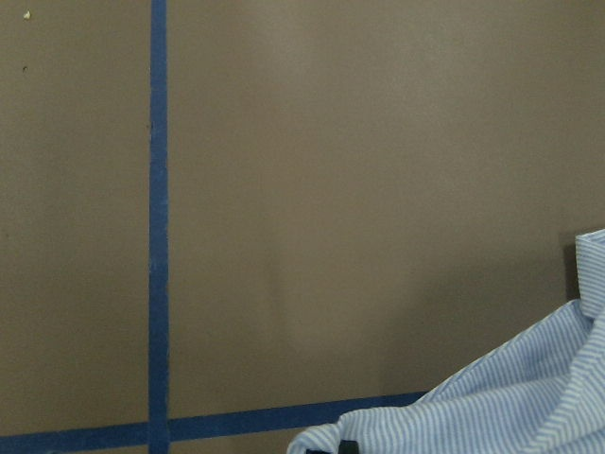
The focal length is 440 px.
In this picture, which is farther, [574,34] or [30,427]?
[574,34]

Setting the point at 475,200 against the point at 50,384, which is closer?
the point at 50,384

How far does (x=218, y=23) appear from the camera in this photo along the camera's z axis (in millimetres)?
279

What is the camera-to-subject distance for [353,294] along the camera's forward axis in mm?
228

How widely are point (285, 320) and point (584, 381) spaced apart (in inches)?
5.42

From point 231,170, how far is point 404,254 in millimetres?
106

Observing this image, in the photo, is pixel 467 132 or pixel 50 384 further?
pixel 467 132

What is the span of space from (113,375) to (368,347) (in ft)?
0.411

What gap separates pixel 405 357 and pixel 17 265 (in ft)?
0.674

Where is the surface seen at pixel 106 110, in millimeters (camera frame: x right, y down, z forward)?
(-116, -70, 259)

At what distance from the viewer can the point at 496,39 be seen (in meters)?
0.281

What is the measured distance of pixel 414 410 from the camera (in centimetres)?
18.3

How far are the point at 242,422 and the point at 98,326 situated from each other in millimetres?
86

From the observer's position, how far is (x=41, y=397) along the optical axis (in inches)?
8.26

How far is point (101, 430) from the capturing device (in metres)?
0.206

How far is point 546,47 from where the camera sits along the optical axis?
0.919 feet

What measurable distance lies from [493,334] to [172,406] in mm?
163

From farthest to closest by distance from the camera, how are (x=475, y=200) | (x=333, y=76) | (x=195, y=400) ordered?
(x=333, y=76)
(x=475, y=200)
(x=195, y=400)

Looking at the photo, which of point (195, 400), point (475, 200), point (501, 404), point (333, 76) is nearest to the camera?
point (501, 404)

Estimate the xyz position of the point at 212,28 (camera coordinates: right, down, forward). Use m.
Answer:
(-0.057, -0.127, 0.278)

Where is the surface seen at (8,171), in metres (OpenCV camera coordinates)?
(-0.164, -0.032, 0.245)

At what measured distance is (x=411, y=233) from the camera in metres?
0.239

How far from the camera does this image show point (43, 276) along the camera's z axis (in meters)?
0.228
